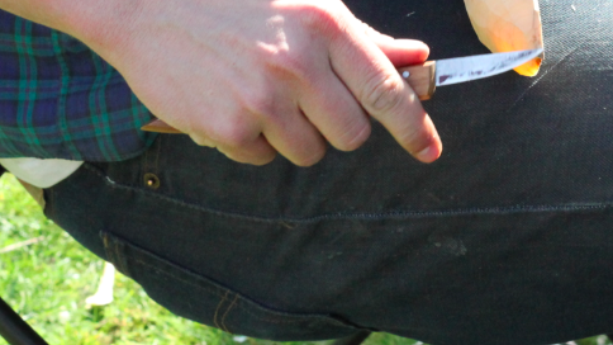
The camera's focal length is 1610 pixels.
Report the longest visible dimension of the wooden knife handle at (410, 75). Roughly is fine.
5 inches
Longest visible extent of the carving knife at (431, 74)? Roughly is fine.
7 inches
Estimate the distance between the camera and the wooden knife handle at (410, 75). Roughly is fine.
26 inches
